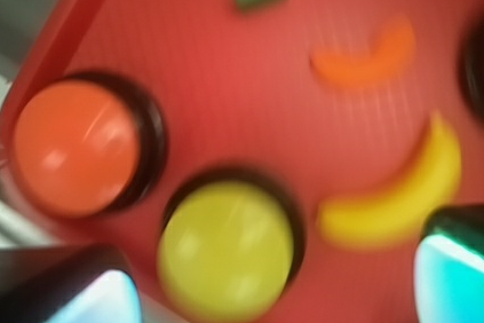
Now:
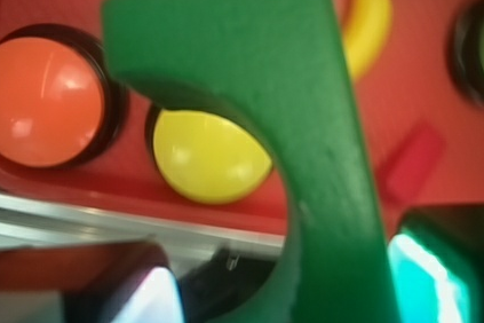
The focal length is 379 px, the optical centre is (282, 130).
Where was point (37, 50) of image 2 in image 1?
[93, 97]
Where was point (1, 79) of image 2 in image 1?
[52, 112]
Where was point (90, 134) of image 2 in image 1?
[116, 190]
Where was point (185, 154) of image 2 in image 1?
[194, 247]
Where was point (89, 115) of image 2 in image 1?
[120, 172]
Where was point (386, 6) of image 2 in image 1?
[455, 162]
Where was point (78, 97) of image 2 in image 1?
[115, 153]
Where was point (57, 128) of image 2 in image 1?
[84, 176]
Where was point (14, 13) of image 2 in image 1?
[92, 49]
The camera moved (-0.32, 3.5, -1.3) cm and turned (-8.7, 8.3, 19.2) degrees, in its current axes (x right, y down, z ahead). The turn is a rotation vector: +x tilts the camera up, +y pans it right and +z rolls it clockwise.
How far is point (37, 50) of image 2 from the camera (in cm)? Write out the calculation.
Match in image 1: (93, 97)
Lens distortion: too large to triangulate
Depth: about 19.2 cm
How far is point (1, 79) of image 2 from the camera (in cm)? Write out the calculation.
Match in image 1: (52, 112)
Lens distortion: too large to triangulate
Depth: about 19.0 cm
